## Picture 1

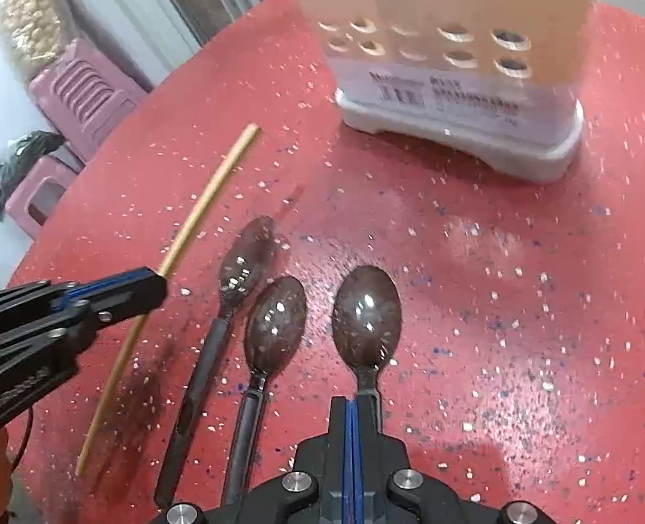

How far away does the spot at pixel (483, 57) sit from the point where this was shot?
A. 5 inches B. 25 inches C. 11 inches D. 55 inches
A

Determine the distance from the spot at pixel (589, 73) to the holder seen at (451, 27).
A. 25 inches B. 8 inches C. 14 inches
B

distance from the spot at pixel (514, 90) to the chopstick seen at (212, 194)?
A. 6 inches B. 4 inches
A

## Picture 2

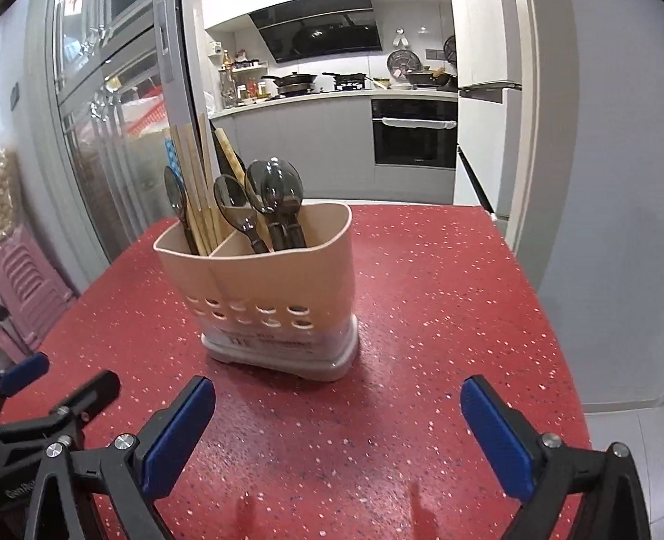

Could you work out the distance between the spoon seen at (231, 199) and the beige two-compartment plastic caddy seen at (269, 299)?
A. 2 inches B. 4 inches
B

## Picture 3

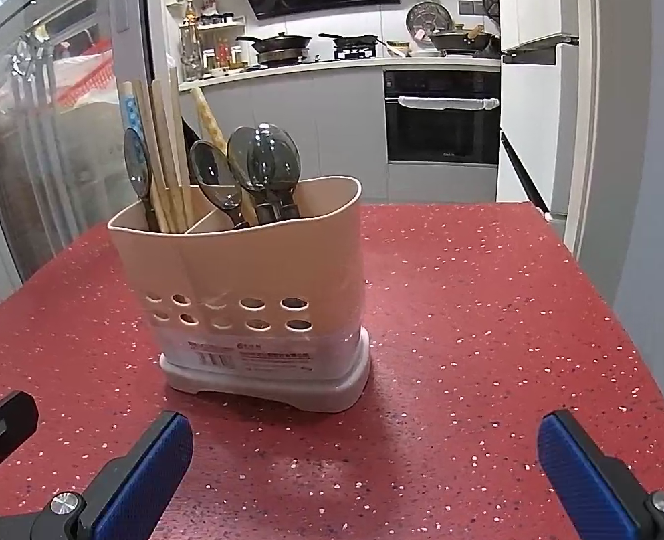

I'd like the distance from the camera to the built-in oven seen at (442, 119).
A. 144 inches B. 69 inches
B

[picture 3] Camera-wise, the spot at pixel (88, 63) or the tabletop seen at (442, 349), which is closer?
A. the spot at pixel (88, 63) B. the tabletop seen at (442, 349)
B

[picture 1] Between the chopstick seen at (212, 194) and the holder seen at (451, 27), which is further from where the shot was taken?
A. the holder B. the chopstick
B

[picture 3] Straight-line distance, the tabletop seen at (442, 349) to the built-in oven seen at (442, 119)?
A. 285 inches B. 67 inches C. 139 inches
B

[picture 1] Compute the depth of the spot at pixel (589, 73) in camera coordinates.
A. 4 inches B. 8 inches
B

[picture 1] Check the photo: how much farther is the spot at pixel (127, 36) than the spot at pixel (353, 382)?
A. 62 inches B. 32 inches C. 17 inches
B

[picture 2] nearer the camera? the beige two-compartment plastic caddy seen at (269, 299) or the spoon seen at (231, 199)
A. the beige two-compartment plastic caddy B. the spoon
A

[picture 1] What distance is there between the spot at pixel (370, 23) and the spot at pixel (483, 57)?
2 inches.

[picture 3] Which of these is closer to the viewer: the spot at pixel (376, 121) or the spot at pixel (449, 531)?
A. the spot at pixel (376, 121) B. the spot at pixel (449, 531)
B

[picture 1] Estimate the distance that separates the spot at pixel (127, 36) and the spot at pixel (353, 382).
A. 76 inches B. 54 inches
B

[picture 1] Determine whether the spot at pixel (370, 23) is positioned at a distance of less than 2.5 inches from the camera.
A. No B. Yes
A

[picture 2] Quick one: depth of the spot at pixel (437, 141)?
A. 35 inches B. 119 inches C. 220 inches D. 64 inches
D

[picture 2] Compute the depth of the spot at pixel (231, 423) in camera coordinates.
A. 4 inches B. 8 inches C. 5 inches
B

